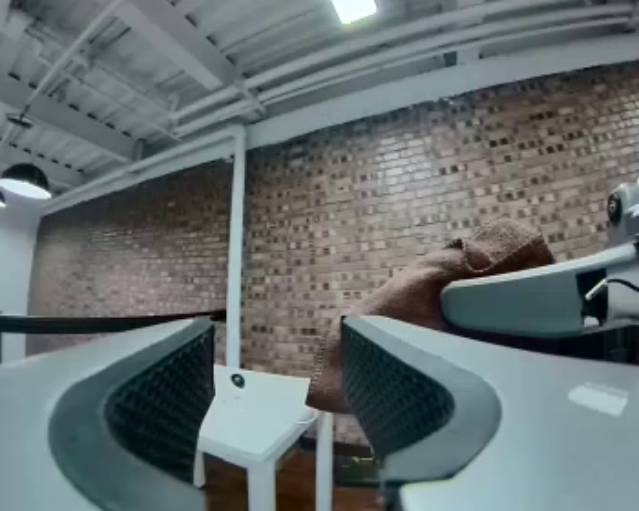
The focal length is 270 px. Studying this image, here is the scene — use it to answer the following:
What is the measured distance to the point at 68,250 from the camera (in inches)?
133.94

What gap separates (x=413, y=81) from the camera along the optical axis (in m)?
1.81

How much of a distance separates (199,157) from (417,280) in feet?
9.29

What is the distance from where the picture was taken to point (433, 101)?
1757 mm

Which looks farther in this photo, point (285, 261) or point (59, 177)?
point (59, 177)

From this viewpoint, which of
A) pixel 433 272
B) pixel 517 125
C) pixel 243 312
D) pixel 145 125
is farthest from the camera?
pixel 145 125

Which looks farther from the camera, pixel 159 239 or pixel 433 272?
pixel 159 239

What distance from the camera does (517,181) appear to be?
1.56 meters

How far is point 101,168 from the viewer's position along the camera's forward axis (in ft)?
11.16

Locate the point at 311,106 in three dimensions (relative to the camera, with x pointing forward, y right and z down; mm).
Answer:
(2096, -48, -1243)

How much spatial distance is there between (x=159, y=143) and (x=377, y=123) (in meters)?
2.70

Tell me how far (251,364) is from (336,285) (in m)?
0.91

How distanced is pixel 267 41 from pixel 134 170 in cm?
236.0

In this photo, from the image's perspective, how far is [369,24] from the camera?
161.2 centimetres

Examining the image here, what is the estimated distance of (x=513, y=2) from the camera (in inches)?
41.33

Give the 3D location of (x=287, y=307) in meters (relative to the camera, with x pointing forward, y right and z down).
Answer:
(2.042, -0.227, 0.382)

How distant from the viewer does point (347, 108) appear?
1.98m

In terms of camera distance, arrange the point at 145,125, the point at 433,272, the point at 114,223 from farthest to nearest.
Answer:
the point at 114,223 → the point at 145,125 → the point at 433,272

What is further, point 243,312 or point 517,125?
point 243,312

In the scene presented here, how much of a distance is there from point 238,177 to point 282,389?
1613mm

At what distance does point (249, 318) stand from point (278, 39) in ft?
7.27

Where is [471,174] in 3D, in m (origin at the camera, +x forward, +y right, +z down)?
(1.662, 1.007, -0.485)

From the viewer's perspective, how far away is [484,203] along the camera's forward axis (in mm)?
1630
